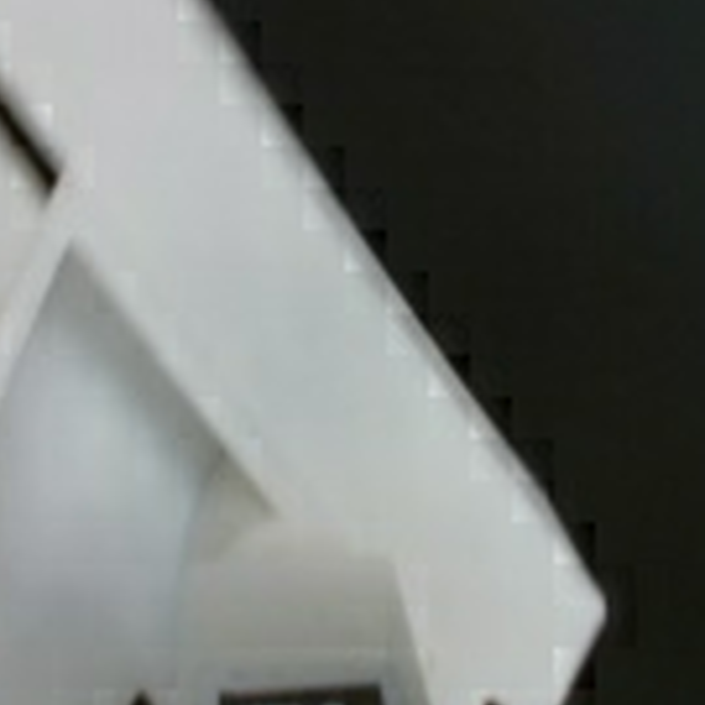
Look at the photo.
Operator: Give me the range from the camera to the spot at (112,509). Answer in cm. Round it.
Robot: 15
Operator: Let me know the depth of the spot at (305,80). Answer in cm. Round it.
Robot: 15
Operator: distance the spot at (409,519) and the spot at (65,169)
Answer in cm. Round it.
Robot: 6
